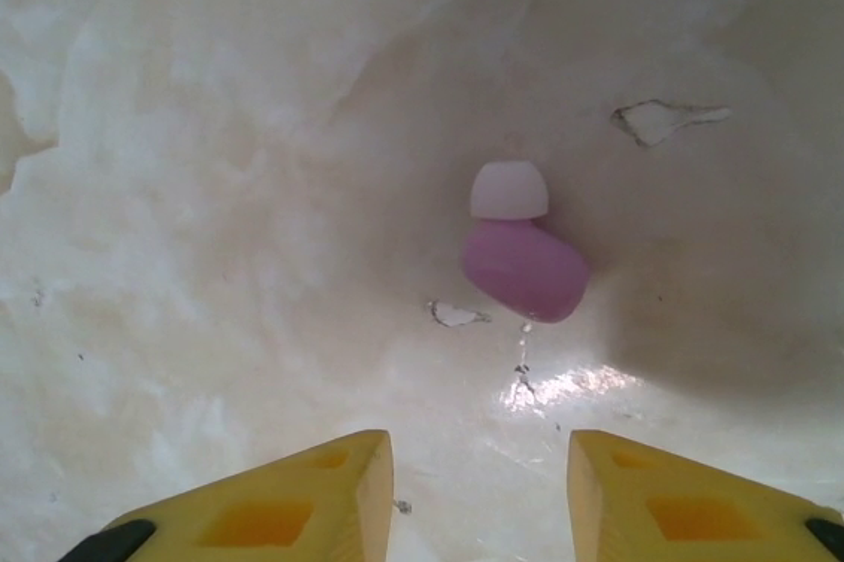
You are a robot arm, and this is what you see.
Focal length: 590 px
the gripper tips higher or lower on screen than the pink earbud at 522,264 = lower
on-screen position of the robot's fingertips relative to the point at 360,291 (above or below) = below
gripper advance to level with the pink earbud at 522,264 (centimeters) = 1.6
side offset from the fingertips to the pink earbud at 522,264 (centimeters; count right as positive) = 0.7
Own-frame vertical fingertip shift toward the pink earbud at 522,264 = up
